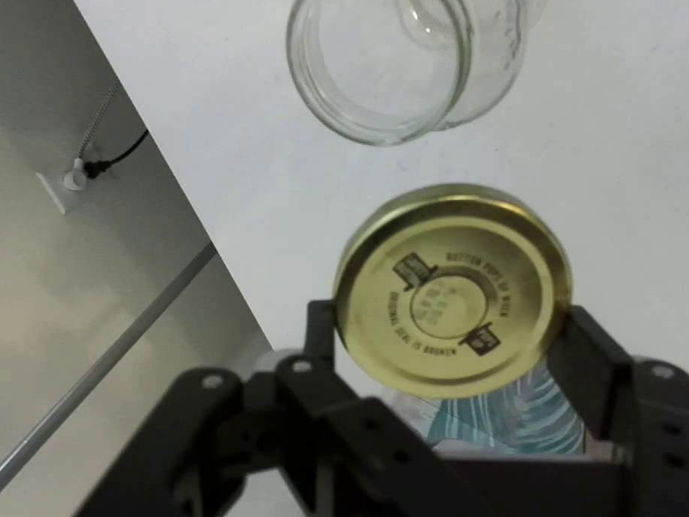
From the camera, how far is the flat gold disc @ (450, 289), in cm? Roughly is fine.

15 centimeters.

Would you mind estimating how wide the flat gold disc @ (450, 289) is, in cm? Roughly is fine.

Somewhere near 7 centimeters.

